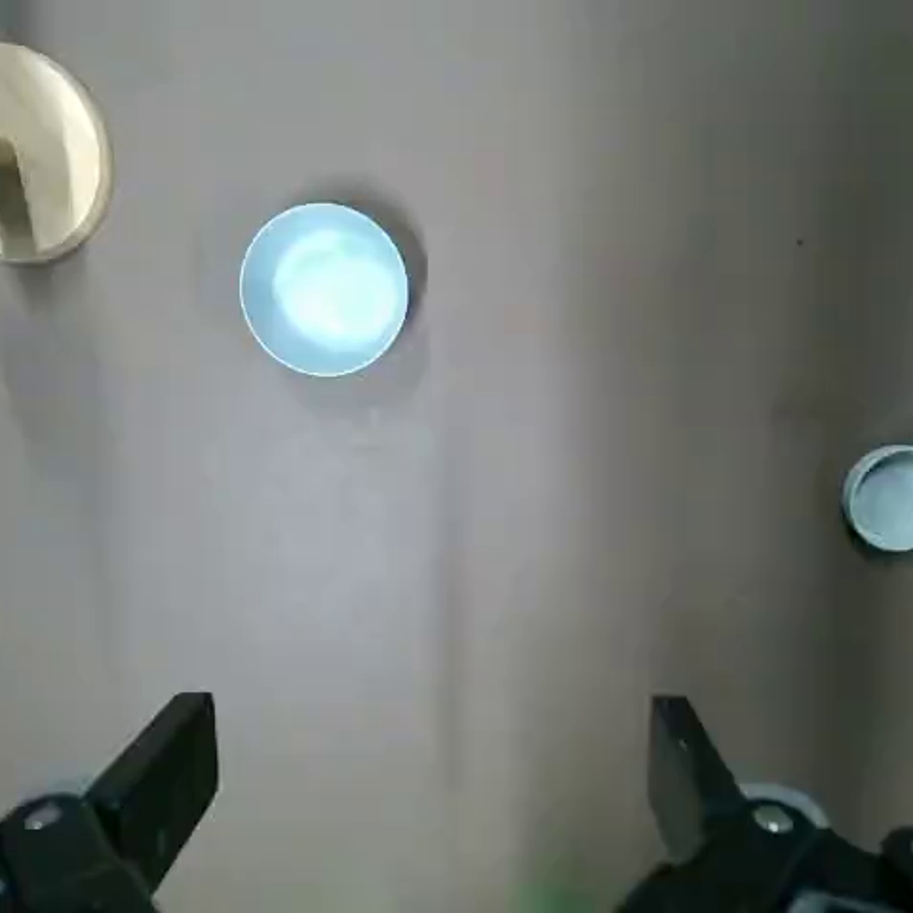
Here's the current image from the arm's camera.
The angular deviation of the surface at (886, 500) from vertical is 89°.
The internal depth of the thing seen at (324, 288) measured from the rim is 0.024 m.
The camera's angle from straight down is 11°.
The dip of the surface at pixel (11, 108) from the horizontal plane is 1°.
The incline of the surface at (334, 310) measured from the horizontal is 2°.
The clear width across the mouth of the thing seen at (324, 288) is 0.116 m.
